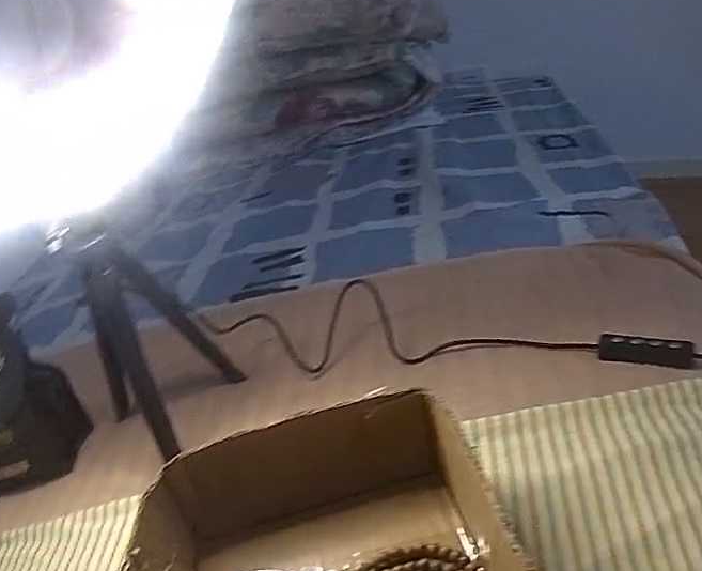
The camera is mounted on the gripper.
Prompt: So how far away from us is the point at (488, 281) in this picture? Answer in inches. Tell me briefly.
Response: Depth: 22.9 in.

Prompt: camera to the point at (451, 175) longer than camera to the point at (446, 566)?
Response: yes

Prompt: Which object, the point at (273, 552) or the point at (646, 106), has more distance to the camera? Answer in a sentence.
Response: The point at (646, 106) is further away.

